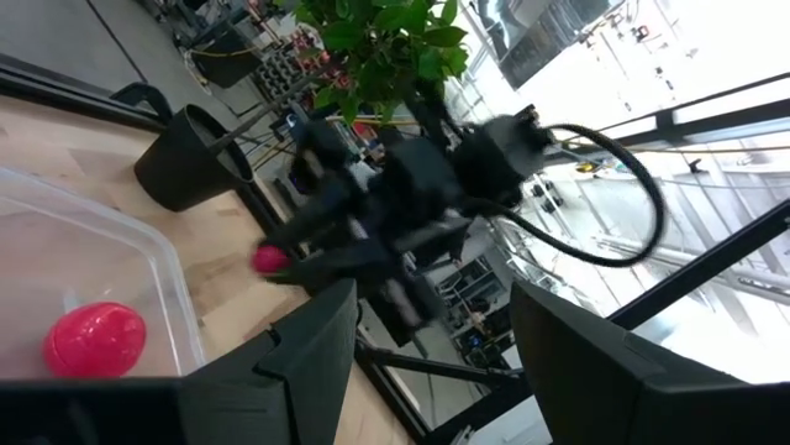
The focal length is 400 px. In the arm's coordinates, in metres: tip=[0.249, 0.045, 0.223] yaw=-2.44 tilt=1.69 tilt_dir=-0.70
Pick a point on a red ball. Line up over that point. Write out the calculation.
Red ball: pixel (95, 340)
Going straight down, the gripper lands: below the image
Gap right in the image ≈ -0.055 m
Gap up in the image ≈ 0.127 m
Image right, in the arm's axes = (cos(yaw), sin(yaw)) = (cos(-2.44), sin(-2.44)) = (-0.764, -0.645)
Image up, in the arm's axes = (-sin(yaw), cos(yaw)) = (0.645, -0.764)
Move = gap right · image right + gap up · image up = -0.055 · (-0.764, -0.645) + 0.127 · (0.645, -0.764) = (0.124, -0.062) m
Target = tip + move = (0.249, 0.045) + (0.124, -0.062) = (0.373, -0.017) m
Length of the move = √(0.124² + (-0.062)²) = 0.139 m
Lined up to begin with (within 0.02 m)? 0.139 ≥ 0.02, so no
